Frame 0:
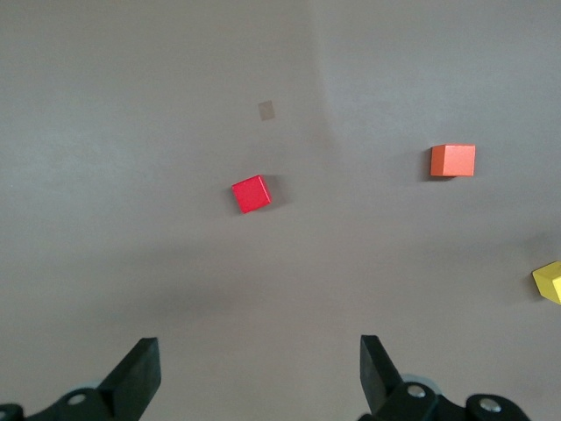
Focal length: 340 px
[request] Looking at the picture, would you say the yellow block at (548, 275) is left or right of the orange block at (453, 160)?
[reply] Right.
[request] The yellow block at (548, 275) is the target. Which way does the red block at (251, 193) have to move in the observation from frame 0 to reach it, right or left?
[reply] Right.
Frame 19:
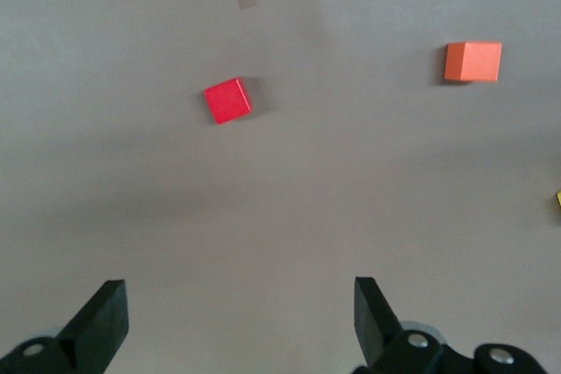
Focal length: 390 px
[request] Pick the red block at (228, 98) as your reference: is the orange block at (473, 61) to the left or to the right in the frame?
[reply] Right.
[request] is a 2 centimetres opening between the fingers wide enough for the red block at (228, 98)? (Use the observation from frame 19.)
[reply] No.
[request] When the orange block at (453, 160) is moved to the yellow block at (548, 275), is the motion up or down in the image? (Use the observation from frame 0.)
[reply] Down.
